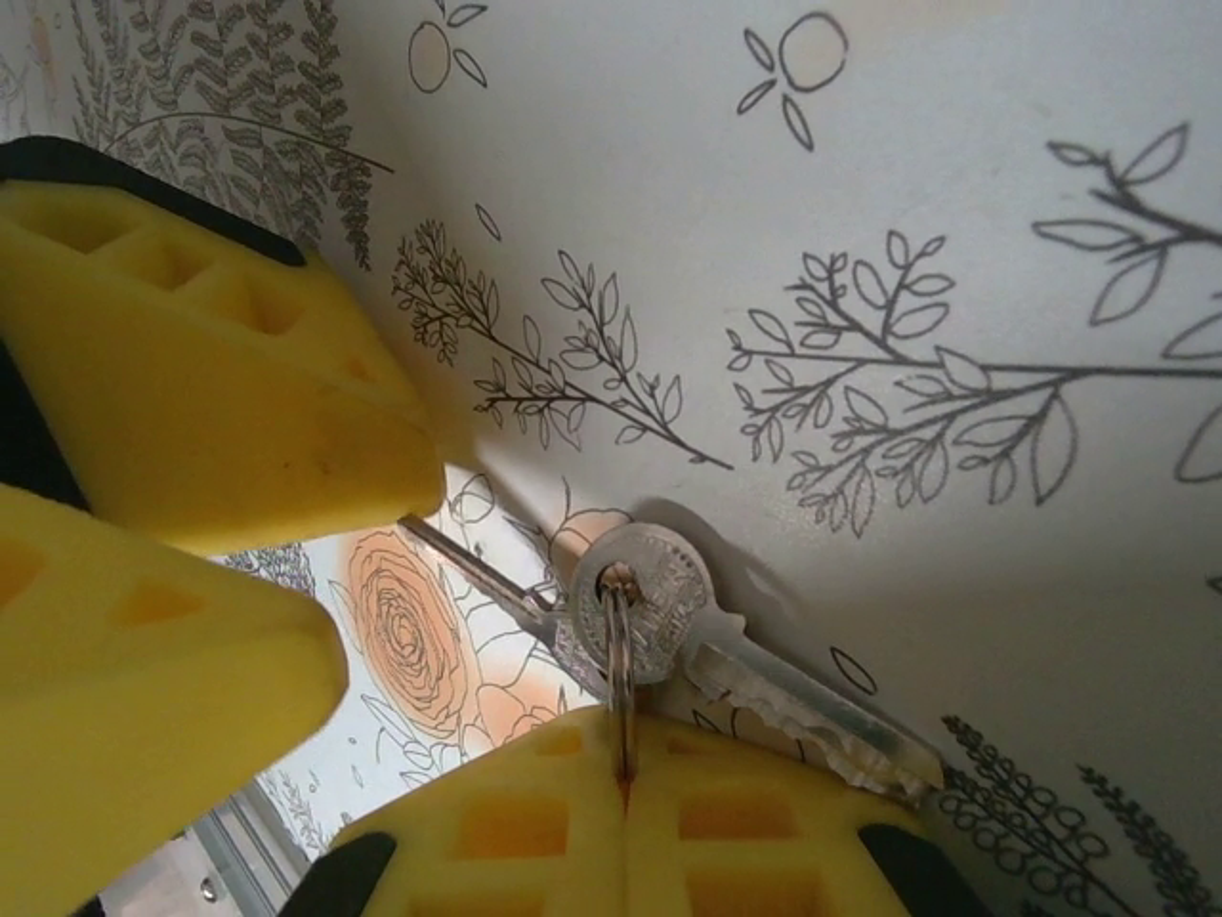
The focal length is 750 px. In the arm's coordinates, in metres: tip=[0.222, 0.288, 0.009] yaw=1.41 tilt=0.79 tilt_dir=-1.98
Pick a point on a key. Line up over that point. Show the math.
Key: at (663, 597)
Going straight down, the gripper lands at: (629, 739)
Error right in the picture ~ 0.007 m
Error up in the picture ~ 0.022 m
Picture right, in the arm's axes = (cos(yaw), sin(yaw)) = (cos(1.41), sin(1.41)) = (0.160, 0.987)
Picture up, in the arm's axes = (-sin(yaw), cos(yaw)) = (-0.987, 0.160)
Move = error right * picture right + error up * picture up = 0.007 * (0.160, 0.987) + 0.022 * (-0.987, 0.160) = (-0.021, 0.010) m
Goal = tip + move = (0.222, 0.288) + (-0.021, 0.010) = (0.201, 0.298) m
Distance to move = sqrt((-0.021)**2 + 0.010**2) = 0.023 m
Lined up to begin with (within 0.02 m)? 0.023 >= 0.02, so no
